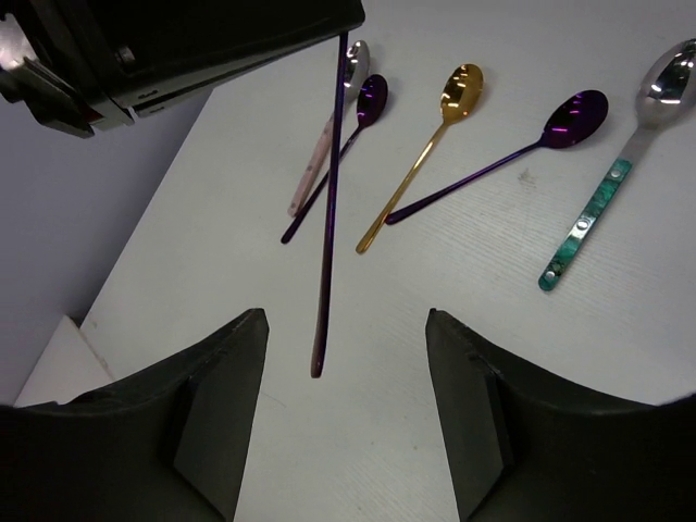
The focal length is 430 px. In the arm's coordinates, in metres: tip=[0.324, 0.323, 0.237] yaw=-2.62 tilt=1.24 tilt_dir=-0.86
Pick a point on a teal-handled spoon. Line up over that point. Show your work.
Teal-handled spoon: at (666, 98)
Spot straight below the gripper: (488, 369)
Offset right in the image ≈ 0.153 m
Offset up in the image ≈ 0.184 m
Image right, in the arm's axes = (cos(yaw), sin(yaw)) = (cos(-2.62), sin(-2.62)) = (-0.867, -0.498)
Image up, in the arm's axes = (-sin(yaw), cos(yaw)) = (0.498, -0.867)
Move = offset right × image right + offset up × image up = 0.153 × (-0.867, -0.498) + 0.184 × (0.498, -0.867) = (-0.041, -0.236) m
New position = tip + move = (0.324, 0.323) + (-0.041, -0.236) = (0.283, 0.087) m
Distance to move = √((-0.041)² + (-0.236)²) = 0.240 m
Lined up already (within 0.02 m)? 0.240 ≥ 0.02, so no
